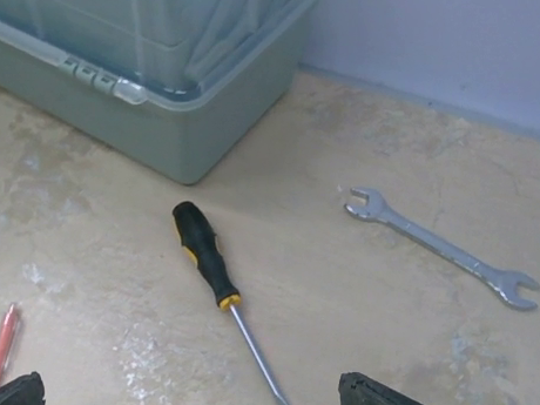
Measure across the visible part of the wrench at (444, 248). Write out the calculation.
Real span ≈ 13.9 cm
Edge pixels: (365, 204), (516, 289)
Apparent span = √((516 − 365)² + (289 − 204)²) = 173 px
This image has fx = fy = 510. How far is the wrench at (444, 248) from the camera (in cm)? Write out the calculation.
Depth = focal length × real span / apparent span = 510 × 13.9 / 173 = 41.0 cm
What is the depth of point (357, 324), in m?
0.398
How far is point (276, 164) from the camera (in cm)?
48.9
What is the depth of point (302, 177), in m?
0.479
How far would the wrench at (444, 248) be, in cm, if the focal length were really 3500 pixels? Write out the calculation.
Depth = focal length × real span / apparent span = 3500 × 13.9 / 173 = 281.2 cm
